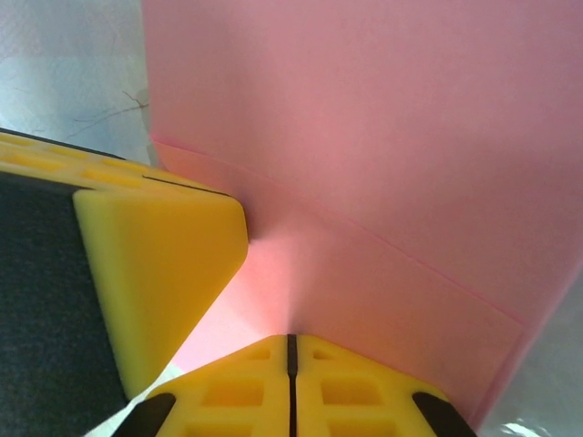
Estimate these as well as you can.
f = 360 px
**Camera-to-sheet located at (364, 137) range? Use a full sentence.**
From the viewpoint of this photo, the sheet located at (364, 137) is 6.3 cm away.

**How far do you reckon the spot at (214, 388) is from the sheet located at (364, 137)? Use a full sentence.**
Measured point to point, the spot at (214, 388) and the sheet located at (364, 137) are 5.4 cm apart.

**The spot at (31, 81) or the spot at (366, 341), farther from camera? Use a full sentence.**
Of the spot at (31, 81) and the spot at (366, 341), the more distant from the viewpoint is the spot at (31, 81).

**Report the depth value at the spot at (314, 234). Use a full sentence.**
The depth of the spot at (314, 234) is 7.7 cm.

